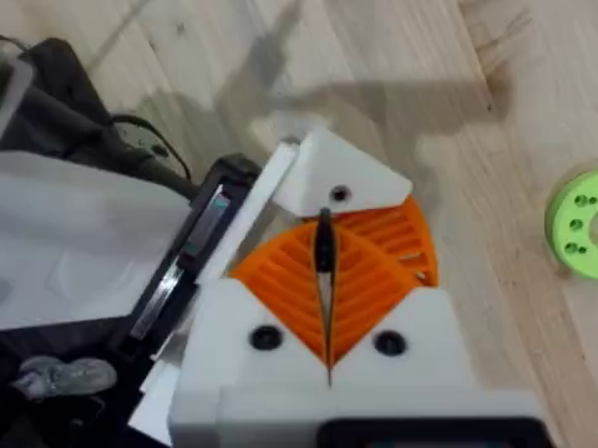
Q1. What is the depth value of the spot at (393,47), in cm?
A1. The camera is 34.6 cm from the spot at (393,47).

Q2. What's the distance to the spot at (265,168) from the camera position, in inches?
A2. Roughly 7.4 in from the viewpoint.

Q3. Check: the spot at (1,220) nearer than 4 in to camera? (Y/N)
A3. N

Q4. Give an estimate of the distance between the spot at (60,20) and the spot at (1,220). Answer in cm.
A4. Estimated: 31.2 cm.

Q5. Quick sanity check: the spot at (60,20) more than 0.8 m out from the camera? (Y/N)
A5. N

